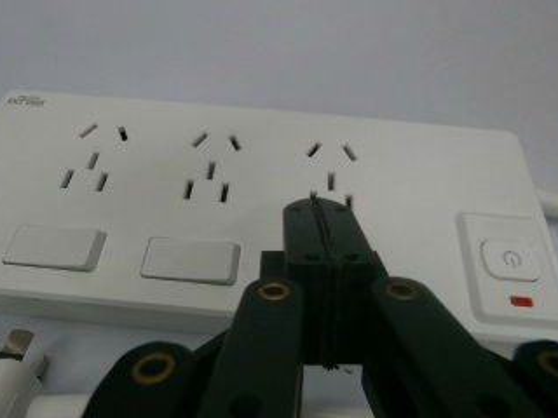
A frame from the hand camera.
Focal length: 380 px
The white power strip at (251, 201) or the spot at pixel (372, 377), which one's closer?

spot at pixel (372, 377)

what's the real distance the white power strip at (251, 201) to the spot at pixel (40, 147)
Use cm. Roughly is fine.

8

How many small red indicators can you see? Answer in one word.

One

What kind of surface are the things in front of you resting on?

They are resting on a plain, pale grey or white surface.

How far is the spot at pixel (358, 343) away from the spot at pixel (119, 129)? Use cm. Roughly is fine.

12

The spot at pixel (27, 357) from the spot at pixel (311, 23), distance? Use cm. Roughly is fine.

22

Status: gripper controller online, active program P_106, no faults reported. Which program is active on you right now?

The active program is P_106.

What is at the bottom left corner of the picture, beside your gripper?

A white plug with metal prongs

